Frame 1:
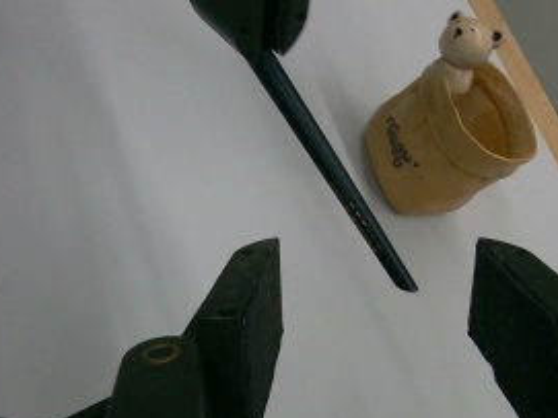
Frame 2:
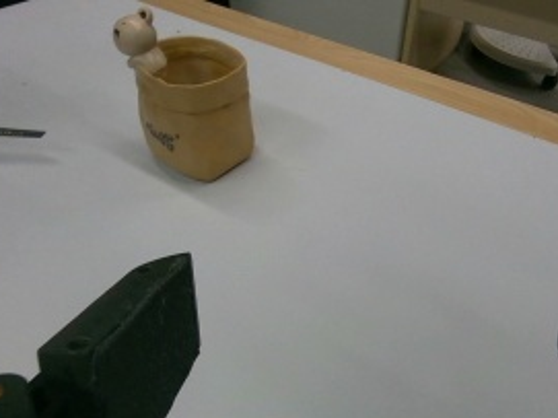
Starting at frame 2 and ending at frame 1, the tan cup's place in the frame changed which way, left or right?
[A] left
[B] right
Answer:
B
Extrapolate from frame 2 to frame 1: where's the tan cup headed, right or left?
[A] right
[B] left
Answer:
A
